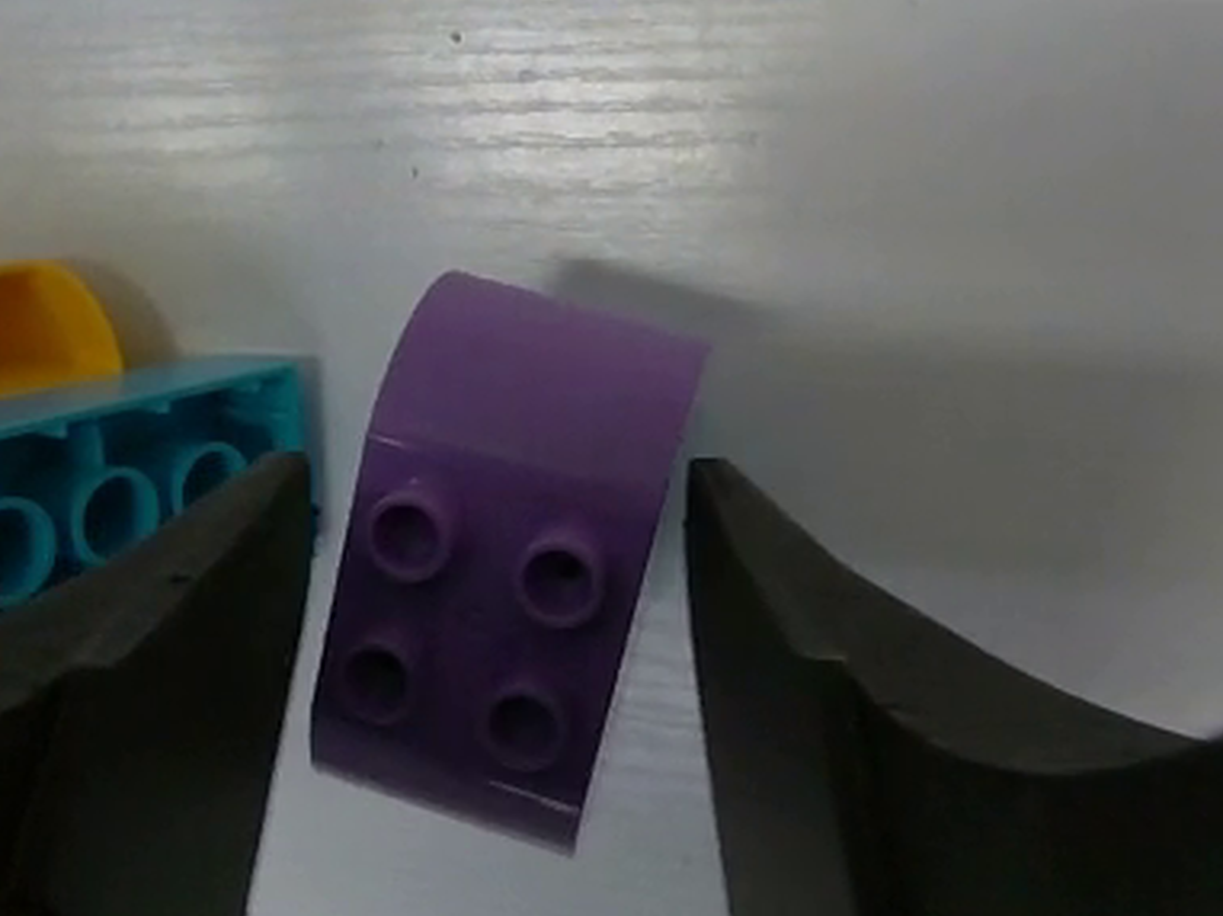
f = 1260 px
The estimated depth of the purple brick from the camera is 13 centimeters.
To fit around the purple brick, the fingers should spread 3 centimeters.
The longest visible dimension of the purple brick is 6 centimeters.
